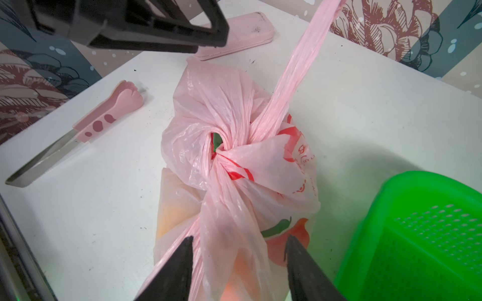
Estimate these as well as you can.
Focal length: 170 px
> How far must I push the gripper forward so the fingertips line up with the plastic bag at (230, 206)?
28 mm.
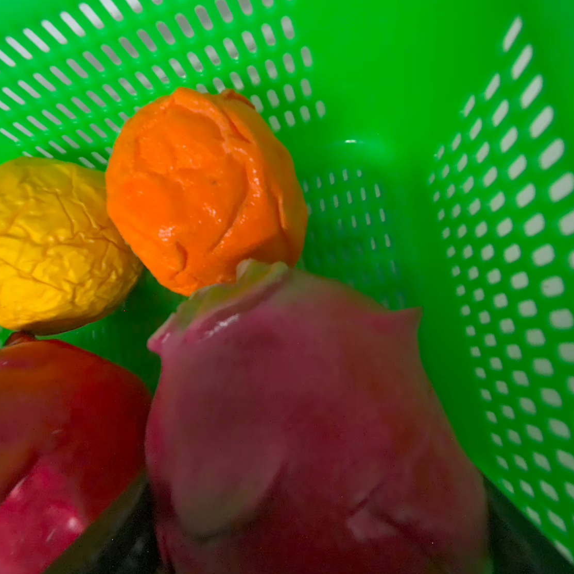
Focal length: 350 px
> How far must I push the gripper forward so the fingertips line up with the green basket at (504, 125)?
33 mm.
